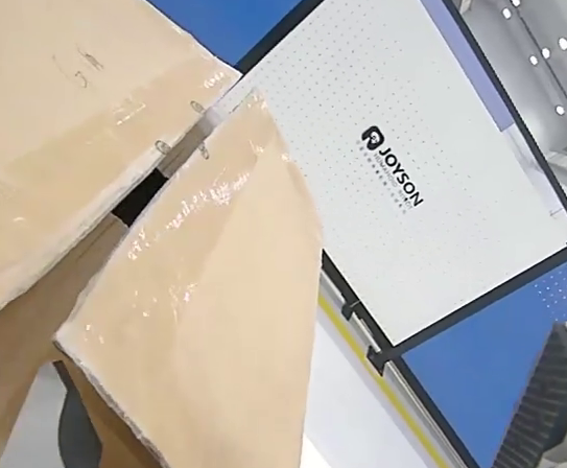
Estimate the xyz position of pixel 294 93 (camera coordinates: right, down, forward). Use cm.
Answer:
(2.1, -58.9, 237.5)

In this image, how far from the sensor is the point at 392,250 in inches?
94.93

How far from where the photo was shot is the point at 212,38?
7.936ft

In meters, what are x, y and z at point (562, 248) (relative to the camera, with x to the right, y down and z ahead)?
(1.207, 0.075, 2.190)

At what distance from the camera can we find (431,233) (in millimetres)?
2335

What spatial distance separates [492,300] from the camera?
2.32m

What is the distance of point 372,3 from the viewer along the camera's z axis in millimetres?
2212

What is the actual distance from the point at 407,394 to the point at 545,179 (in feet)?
4.13

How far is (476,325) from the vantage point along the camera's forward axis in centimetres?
236.7

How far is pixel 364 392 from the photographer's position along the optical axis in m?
2.20

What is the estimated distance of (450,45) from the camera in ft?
7.10

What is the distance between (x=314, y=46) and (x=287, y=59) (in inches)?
5.14

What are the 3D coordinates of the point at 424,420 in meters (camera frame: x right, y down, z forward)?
(0.705, 1.009, 2.540)

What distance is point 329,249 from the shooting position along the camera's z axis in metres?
2.50
